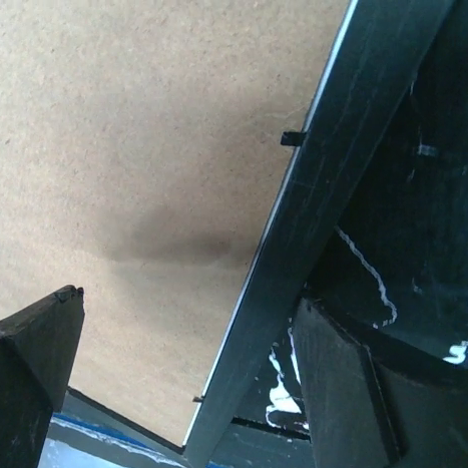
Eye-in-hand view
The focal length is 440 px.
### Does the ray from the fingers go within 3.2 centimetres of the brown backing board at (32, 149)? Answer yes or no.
no

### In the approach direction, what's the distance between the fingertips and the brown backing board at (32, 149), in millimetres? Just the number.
44

